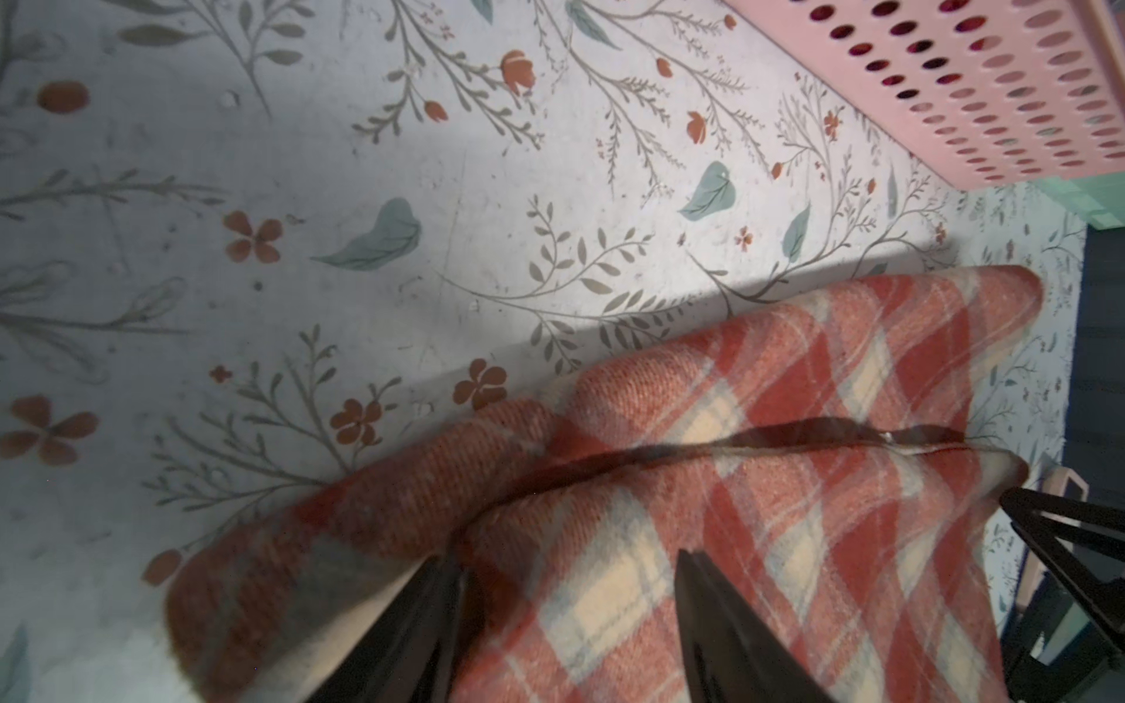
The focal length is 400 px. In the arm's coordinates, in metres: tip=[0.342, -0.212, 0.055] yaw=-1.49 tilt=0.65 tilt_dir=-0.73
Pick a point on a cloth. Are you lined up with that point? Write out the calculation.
Cloth: at (603, 472)
Where the gripper would land if lowered vertically: (503, 509)
Error right in the picture ≈ 0.030 m
Error up in the picture ≈ 0.011 m
Picture right, in the arm's axes = (cos(yaw), sin(yaw)) = (cos(-1.49), sin(-1.49)) = (0.081, -0.997)
Picture up, in the arm's axes = (-sin(yaw), cos(yaw)) = (0.997, 0.081)
Move = error right × picture right + error up × picture up = 0.030 × (0.081, -0.997) + 0.011 × (0.997, 0.081) = (0.013, -0.029) m
Target = tip + move = (0.342, -0.212) + (0.013, -0.029) = (0.355, -0.241) m
Length of the move = √(0.013² + (-0.029)²) = 0.032 m
Lined up (within 0.02 m)? 0.032 ≥ 0.02, so no
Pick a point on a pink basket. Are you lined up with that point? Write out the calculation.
Pink basket: at (990, 81)
Where the gripper would land if lowered vertically: (503, 509)
Error right in the picture ≈ 0.208 m
Error up in the picture ≈ 0.157 m
Picture right, in the arm's axes = (cos(yaw), sin(yaw)) = (cos(-1.49), sin(-1.49)) = (0.081, -0.997)
Picture up, in the arm's axes = (-sin(yaw), cos(yaw)) = (0.997, 0.081)
Move = error right × picture right + error up × picture up = 0.208 × (0.081, -0.997) + 0.157 × (0.997, 0.081) = (0.173, -0.195) m
Target = tip + move = (0.342, -0.212) + (0.173, -0.195) = (0.515, -0.407) m
Length of the move = √(0.173² + (-0.195)²) = 0.261 m
Lined up (within 0.02 m)? 0.261 ≥ 0.02, so no
